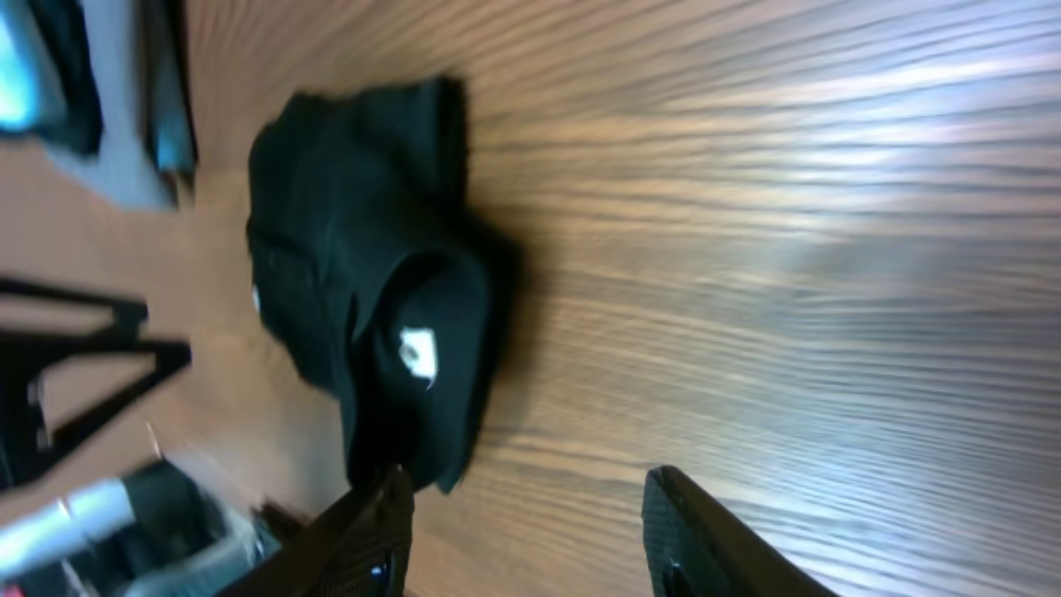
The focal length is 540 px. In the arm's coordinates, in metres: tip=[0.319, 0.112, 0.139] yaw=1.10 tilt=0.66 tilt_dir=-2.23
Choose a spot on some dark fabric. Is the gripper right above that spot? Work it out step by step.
Dark fabric: pixel (377, 259)
Going straight down, the gripper lands at: (761, 292)
Error right in the image ~ -0.158 m
Error up in the image ~ -0.001 m
Image right, in the arm's axes = (cos(yaw), sin(yaw)) = (cos(1.10), sin(1.10)) = (0.454, 0.891)
Image up, in the arm's axes = (-sin(yaw), cos(yaw)) = (-0.891, 0.454)
Move = error right * image right + error up * image up = -0.158 * (0.454, 0.891) + (-0.001) * (-0.891, 0.454) = (-0.071, -0.141) m
Target = tip + move = (0.319, 0.112) + (-0.071, -0.141) = (0.248, -0.029) m
Distance to move = sqrt((-0.071)**2 + (-0.141)**2) = 0.158 m
Lined up (within 0.02 m)? 0.158 >= 0.02, so no
